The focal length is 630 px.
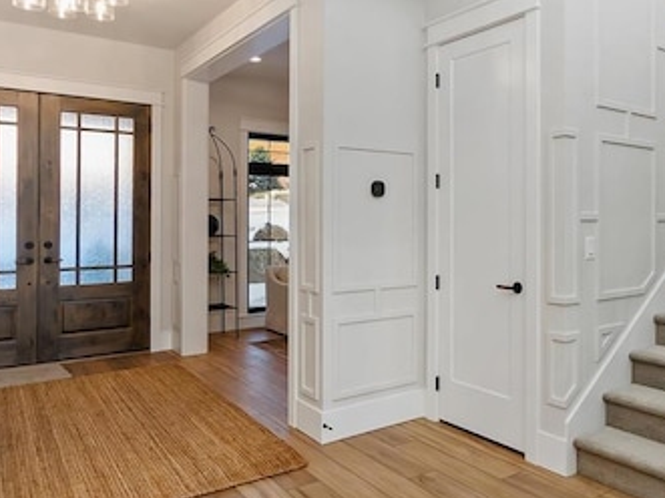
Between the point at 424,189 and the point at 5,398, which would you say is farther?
the point at 5,398

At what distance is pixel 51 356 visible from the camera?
6364 mm

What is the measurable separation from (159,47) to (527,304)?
4808 millimetres

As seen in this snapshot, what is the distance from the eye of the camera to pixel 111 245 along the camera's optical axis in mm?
6545

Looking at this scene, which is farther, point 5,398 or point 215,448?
point 5,398

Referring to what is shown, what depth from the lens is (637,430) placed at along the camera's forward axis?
124 inches

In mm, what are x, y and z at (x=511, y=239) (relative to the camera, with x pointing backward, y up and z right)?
(-3524, 51, 1033)

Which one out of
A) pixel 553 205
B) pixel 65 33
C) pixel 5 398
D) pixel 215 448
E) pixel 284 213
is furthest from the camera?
pixel 284 213

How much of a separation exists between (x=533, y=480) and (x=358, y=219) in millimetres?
1781

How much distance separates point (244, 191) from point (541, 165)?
4.93 m

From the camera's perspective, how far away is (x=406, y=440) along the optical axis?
12.6 ft

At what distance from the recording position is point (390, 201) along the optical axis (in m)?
4.06

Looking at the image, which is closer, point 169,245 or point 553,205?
point 553,205

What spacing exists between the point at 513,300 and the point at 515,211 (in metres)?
0.51

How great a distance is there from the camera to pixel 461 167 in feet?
12.7

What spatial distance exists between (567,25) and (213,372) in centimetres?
406

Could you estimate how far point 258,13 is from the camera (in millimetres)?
4632

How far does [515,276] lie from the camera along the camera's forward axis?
11.5 ft

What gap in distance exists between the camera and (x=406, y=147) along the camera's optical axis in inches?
161

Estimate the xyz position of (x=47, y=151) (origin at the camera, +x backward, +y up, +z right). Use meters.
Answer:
(-6.22, 0.91, -2.54)

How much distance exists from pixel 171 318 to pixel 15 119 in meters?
2.31

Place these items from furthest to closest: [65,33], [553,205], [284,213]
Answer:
[284,213]
[65,33]
[553,205]

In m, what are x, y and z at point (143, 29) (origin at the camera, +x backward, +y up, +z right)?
(-5.95, 2.01, -1.67)
